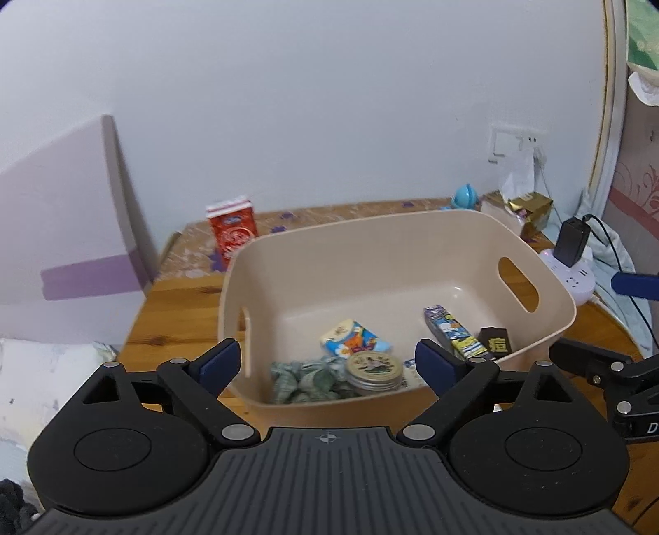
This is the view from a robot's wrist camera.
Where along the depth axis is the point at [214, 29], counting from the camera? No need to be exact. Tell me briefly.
Approximately 394 millimeters.
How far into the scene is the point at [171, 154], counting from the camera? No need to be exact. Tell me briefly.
Roughly 529 millimeters.
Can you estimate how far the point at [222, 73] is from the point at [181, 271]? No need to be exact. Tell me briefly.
Somewhere around 366 millimeters.
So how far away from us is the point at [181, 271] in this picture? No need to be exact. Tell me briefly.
Around 485 millimeters.
